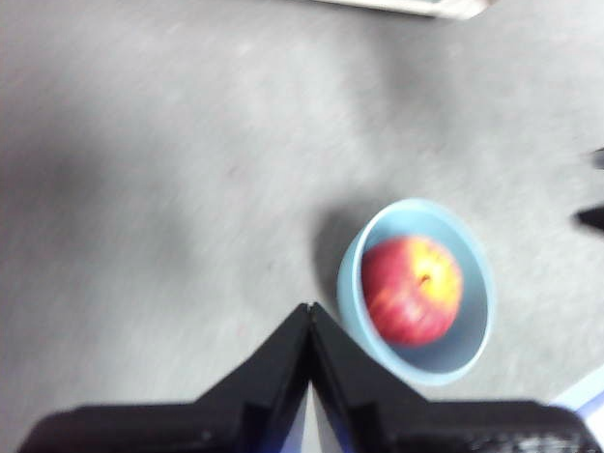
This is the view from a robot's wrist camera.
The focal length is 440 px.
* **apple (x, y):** 413,289
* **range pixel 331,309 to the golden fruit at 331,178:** Not in the image.
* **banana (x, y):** No banana visible.
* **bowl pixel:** 471,333
